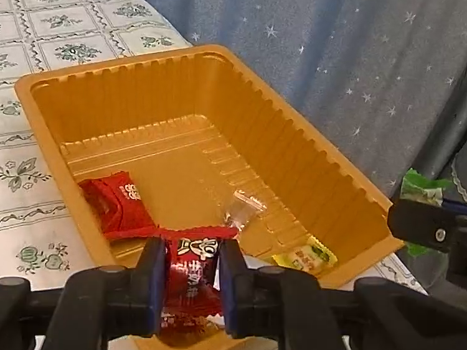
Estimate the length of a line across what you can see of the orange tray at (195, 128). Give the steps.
Actual size: about 24.0 cm
Edge pixels: (39, 143), (363, 175)
Size in the image = sqrt((363 - 39)^2 + (175 - 143)^2) = 326 px
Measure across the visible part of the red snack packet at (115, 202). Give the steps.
Actual size: about 5.0 cm
Edge pixels: (103, 177), (133, 237)
Size in the image = sqrt((133 - 103)^2 + (237 - 177)^2) = 67 px
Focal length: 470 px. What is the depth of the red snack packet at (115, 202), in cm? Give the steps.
Distance from the camera = focal length * actual size / size in the image = 470 * 5.0 / 67 = 35.1 cm
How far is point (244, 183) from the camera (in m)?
0.408
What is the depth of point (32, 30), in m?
0.541
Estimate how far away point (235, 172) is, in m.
0.416
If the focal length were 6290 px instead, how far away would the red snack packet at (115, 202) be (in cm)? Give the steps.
Distance from the camera = focal length * actual size / size in the image = 6290 * 5.0 / 67 = 469.4 cm
